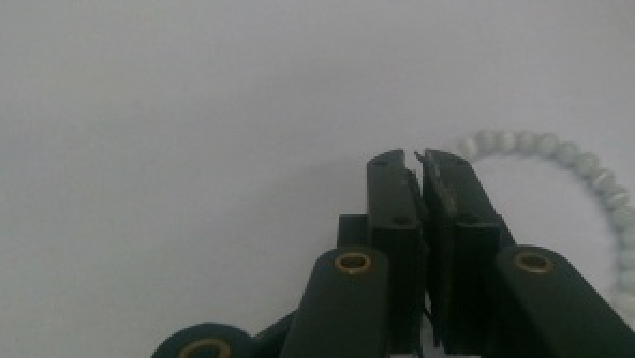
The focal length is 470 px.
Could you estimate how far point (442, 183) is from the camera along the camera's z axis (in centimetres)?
8.8

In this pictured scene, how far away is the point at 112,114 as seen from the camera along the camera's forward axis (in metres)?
0.14

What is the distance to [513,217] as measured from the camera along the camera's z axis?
0.384ft

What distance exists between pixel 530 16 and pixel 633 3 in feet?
0.13

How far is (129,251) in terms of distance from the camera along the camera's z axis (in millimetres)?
120

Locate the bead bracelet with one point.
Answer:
(599, 179)

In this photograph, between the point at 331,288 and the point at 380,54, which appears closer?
the point at 331,288

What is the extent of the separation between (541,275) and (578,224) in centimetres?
5.9

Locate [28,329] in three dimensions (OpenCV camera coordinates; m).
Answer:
(-0.065, 0.034, 0.113)

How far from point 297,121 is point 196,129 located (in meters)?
0.03

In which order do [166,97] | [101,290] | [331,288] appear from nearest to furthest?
1. [331,288]
2. [101,290]
3. [166,97]

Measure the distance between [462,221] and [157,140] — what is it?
0.09 m

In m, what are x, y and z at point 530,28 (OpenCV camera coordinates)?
(0.070, -0.049, 0.146)

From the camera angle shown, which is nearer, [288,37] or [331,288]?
[331,288]

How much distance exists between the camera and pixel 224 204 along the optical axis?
124mm

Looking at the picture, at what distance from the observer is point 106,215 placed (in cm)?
12.5

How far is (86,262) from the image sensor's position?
0.391ft

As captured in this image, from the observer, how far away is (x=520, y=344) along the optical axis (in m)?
0.06
